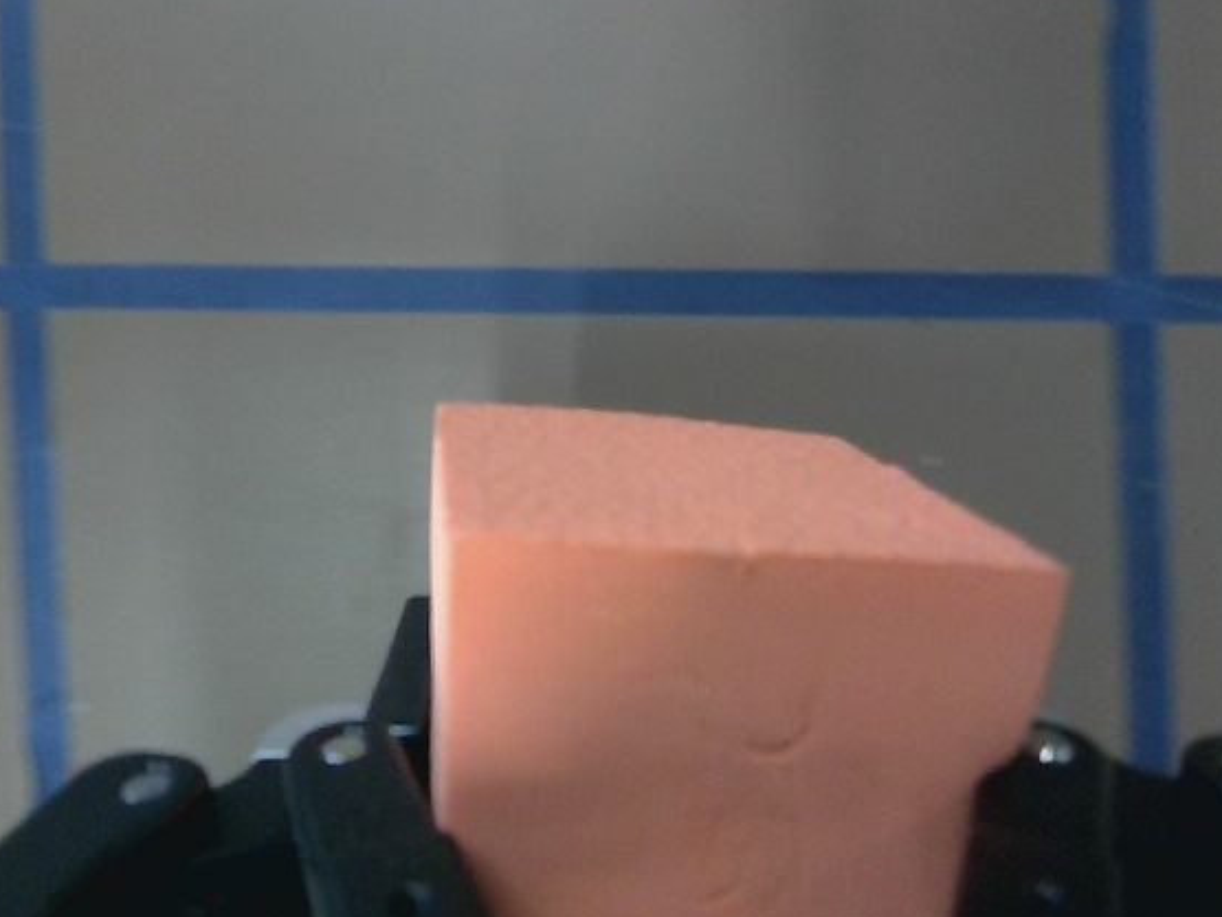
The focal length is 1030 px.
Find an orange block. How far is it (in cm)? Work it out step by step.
Pixel: (739, 663)
Opposite edges: (434, 666), (1047, 666)
Apparent size = 1047 - 434 = 613 px
Real size: about 5.7 cm
Distance from the camera = focal length * real size / apparent size = 1030 * 5.7 / 613 = 9.6 cm
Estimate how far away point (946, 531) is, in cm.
10.4
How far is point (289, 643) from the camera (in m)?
0.229
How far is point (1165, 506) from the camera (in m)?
0.217
